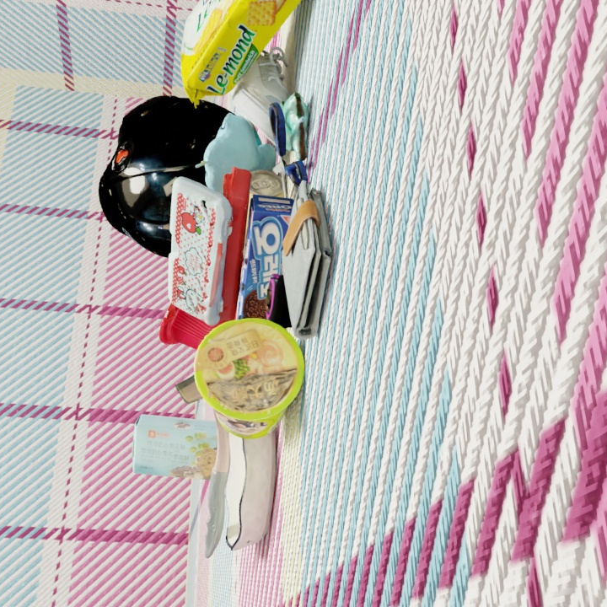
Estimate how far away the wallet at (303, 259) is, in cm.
74.2
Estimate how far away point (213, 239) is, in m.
0.90
